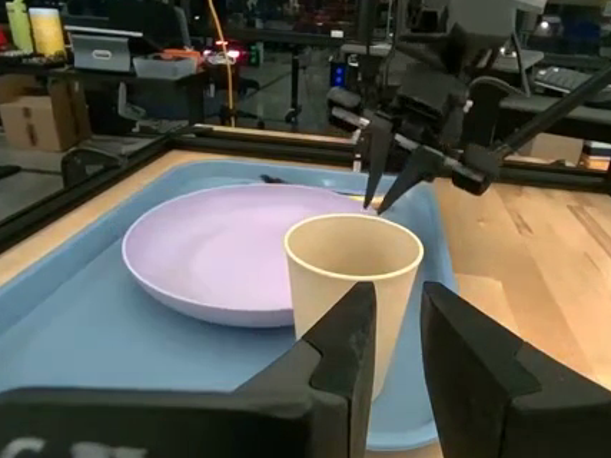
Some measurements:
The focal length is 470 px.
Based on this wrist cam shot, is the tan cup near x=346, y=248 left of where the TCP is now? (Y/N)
Y
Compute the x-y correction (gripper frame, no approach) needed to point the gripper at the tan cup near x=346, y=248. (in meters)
left: 0.015 meters, then down: 0.070 meters
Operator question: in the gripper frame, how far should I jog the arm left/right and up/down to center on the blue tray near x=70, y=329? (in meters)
left: 0.230 meters, then down: 0.144 meters
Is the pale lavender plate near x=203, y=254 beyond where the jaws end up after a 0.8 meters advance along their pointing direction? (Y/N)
N
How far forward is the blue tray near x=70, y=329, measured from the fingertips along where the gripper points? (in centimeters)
approx. 20.9 centimeters
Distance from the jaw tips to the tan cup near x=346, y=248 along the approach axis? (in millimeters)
approx. 198 millimeters
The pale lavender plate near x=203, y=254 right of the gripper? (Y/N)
N
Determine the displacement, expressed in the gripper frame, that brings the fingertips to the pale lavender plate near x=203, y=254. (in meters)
left: 0.165 meters, then down: 0.137 meters, then forward: 0.339 meters
